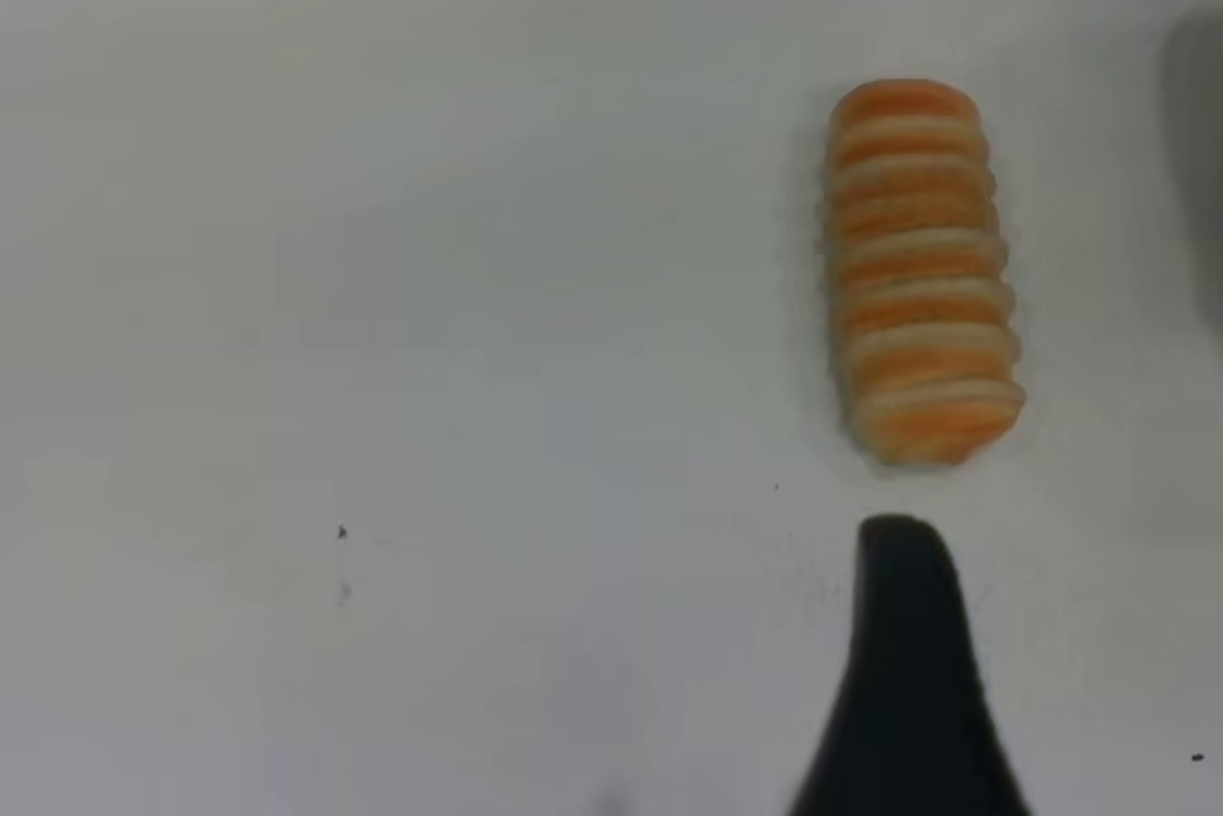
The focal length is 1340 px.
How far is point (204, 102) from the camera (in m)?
0.544
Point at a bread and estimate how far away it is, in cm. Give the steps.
Position in the image: (926, 343)
Edge pixels: (903, 81), (936, 462)
Span in pixels = sqrt((936 - 903)^2 + (462 - 81)^2) = 382 px
Real span ≈ 14.5 cm
Depth = focal length * real span / span in pixels = 1340 * 14.5 / 382 = 50.9 cm
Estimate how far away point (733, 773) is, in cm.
44.4
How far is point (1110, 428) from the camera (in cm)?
49.0
